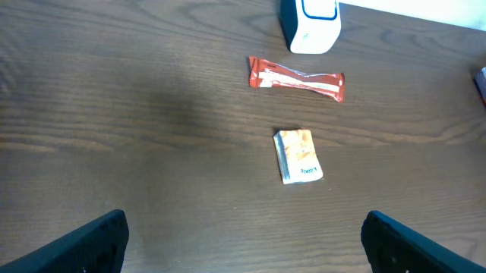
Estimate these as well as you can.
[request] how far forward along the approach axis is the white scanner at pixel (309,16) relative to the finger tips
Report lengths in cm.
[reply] 37.9cm
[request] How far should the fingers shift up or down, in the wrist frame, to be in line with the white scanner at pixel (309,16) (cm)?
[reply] Up 7.3cm
